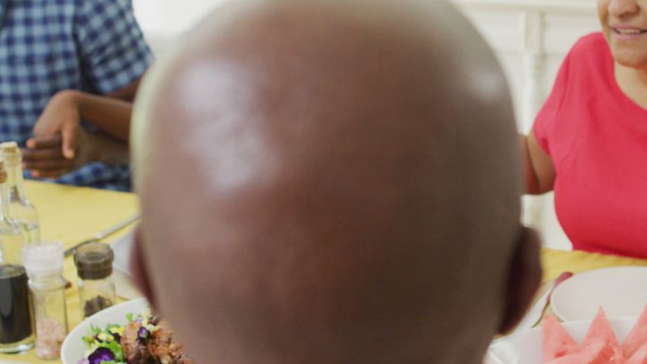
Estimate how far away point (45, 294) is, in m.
1.327
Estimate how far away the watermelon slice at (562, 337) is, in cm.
119.9
